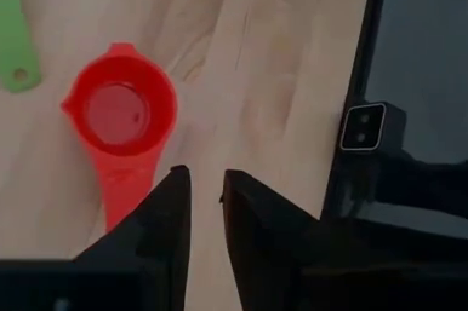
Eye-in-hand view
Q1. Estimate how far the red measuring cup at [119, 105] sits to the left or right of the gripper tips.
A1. 5.7 centimeters left

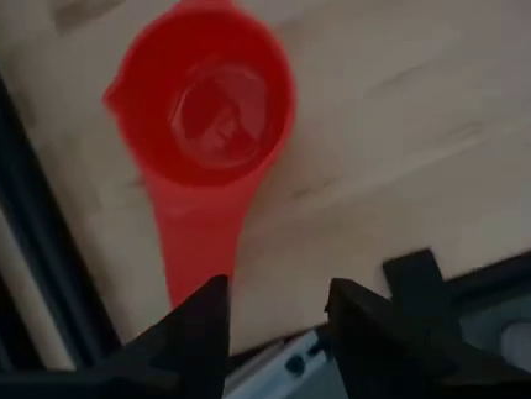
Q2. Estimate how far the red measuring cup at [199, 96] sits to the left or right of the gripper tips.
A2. 3.5 centimeters left

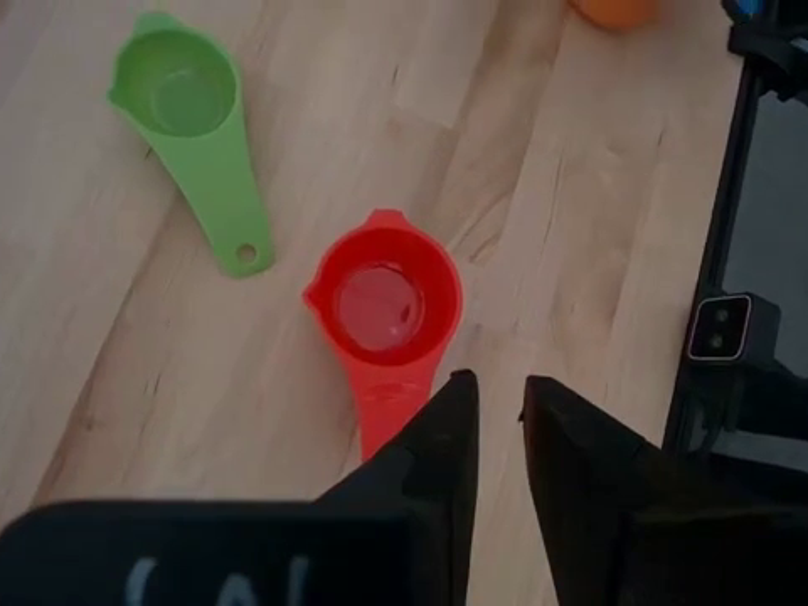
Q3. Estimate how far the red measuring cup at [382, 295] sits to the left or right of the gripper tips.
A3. 5.5 centimeters left

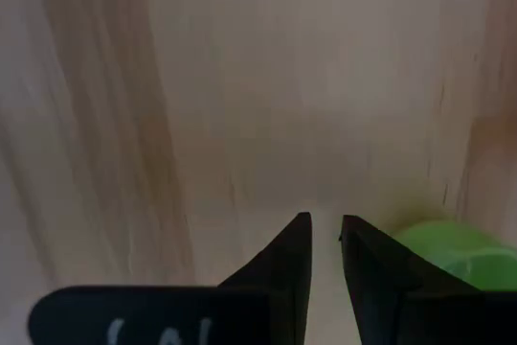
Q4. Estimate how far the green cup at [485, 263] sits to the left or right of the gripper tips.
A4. 6.2 centimeters right

